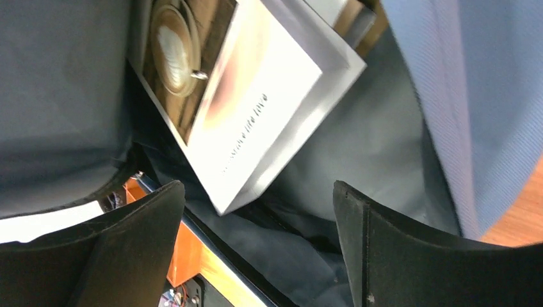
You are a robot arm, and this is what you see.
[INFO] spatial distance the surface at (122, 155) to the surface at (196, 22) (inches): 5.5
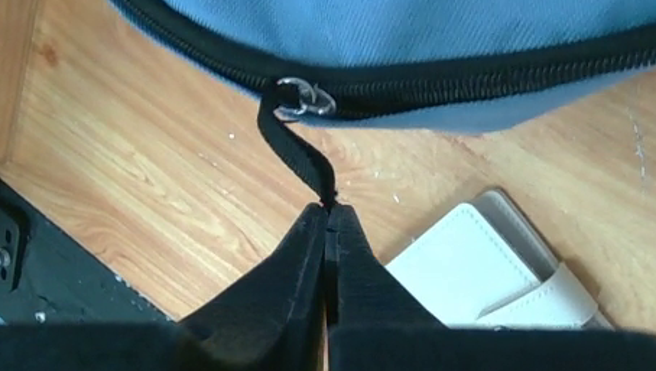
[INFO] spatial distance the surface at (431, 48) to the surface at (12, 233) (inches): 15.2
